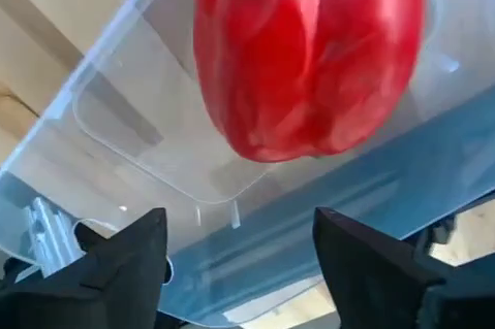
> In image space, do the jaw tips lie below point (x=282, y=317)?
No.
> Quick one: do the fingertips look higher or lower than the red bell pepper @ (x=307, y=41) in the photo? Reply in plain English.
In the photo, the fingertips appear lower than the red bell pepper @ (x=307, y=41).
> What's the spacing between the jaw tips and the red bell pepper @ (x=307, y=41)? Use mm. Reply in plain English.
Straight-line range from the fingertips to the red bell pepper: 58 mm.
